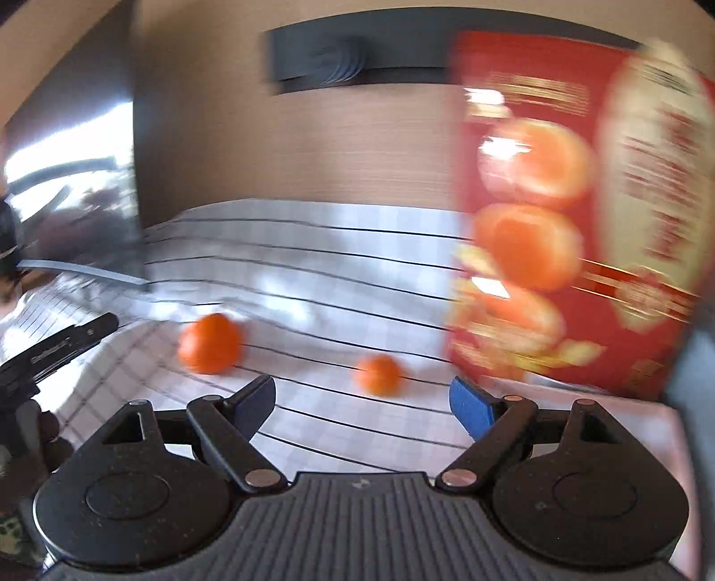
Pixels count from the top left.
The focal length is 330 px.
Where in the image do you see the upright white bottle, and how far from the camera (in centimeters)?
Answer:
can't see any upright white bottle
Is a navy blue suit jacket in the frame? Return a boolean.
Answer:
false
Which is at a greater distance from the camera, pixel (501, 341) or pixel (525, 109)?
Answer:
pixel (501, 341)
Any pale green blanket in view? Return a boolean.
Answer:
false
Where in the image do you see a white checked tablecloth, and how far from the camera (in centimeters)?
Answer:
(340, 268), 39.9 cm
